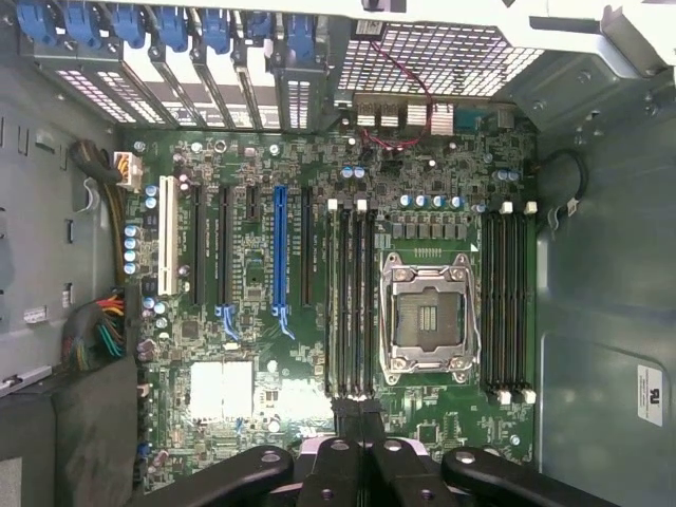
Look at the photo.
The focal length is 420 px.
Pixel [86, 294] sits 27 cm from the camera.
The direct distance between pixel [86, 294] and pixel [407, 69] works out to 25 cm.
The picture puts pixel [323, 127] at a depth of 33 cm.
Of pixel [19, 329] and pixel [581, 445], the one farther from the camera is pixel [581, 445].
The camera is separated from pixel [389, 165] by 32 cm.
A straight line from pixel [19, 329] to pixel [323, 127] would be 24 cm long.
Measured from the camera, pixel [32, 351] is 21 cm away.
